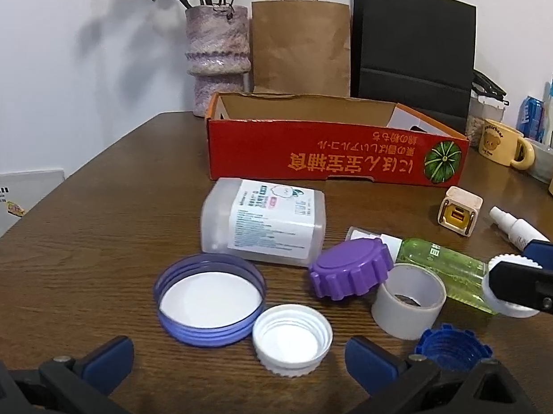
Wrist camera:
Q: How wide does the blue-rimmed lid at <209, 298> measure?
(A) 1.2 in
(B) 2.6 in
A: (B)
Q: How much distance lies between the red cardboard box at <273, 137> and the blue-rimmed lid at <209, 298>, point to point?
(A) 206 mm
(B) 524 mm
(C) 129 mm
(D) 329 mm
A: (A)
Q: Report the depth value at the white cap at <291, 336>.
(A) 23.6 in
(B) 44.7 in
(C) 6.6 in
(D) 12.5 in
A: (C)
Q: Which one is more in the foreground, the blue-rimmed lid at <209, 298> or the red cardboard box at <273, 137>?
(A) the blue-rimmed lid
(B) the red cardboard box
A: (A)
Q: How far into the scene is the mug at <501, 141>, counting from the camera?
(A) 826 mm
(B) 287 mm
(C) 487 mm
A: (C)
